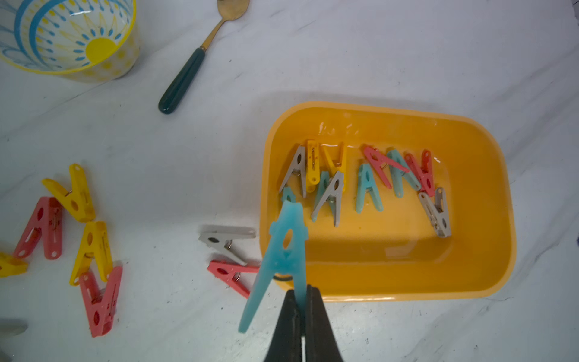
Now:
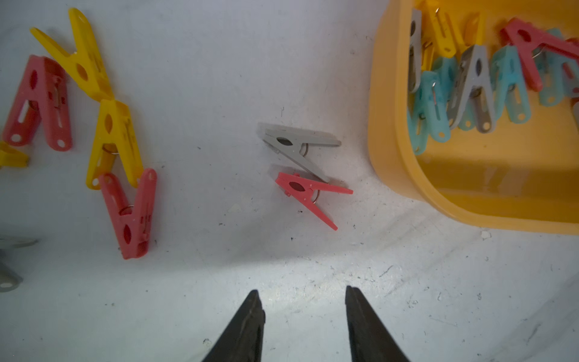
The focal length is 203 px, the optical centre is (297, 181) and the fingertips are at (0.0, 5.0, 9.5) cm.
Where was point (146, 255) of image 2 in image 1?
[109, 332]
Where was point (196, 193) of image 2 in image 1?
[151, 280]
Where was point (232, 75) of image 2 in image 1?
[180, 195]
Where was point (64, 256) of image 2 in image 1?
[45, 340]
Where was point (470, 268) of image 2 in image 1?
[358, 319]
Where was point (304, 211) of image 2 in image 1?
[230, 287]
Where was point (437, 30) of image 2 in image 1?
[310, 164]
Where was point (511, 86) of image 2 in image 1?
[368, 188]
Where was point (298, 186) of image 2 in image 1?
[223, 271]
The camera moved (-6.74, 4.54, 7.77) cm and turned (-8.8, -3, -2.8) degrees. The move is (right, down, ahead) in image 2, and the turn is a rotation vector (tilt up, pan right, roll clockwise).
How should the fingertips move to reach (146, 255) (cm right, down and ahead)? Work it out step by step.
Same point in image 1: (109, 332)
Lens distortion: small, but non-square pixels can throw off triangulation
Estimated depth ≈ 14.1 cm
Right of the camera ≈ -10.5 cm
Down from the camera ≈ 4.8 cm
Offset = (right, down, depth) - fingertips = (-10.5, 4.8, 14.1) - (0.0, 5.0, 9.5) = (-10.5, -0.2, 4.6) cm
Between the fingers? no
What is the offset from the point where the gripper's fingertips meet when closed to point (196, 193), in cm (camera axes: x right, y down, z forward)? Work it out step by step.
Same point in image 1: (151, 280)
Lens distortion: small, but non-square pixels can throw off triangulation
Estimated depth ≈ 14.4 cm
Right of the camera = (x - centre x) * depth / focal length = (196 - 297) * 14.4 / 203 = -7.2 cm
Down from the camera = (y - centre y) * depth / focal length = (193 - 181) * 14.4 / 203 = 0.9 cm
Offset = (right, down, depth) - fingertips = (-7.2, 0.9, 14.4) - (0.0, 5.0, 9.5) = (-7.2, -4.1, 4.9) cm
Between the fingers? no
